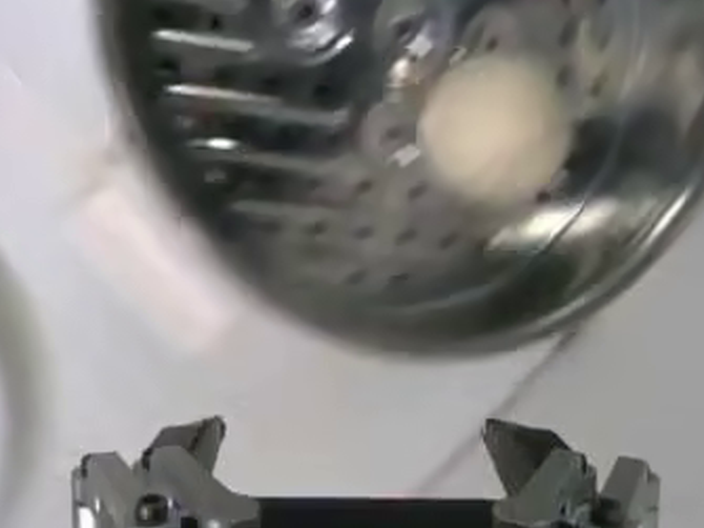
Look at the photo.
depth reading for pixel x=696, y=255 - 55 cm
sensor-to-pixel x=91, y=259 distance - 44 cm
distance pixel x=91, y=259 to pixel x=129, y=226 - 3 cm
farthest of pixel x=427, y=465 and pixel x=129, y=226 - pixel x=427, y=465
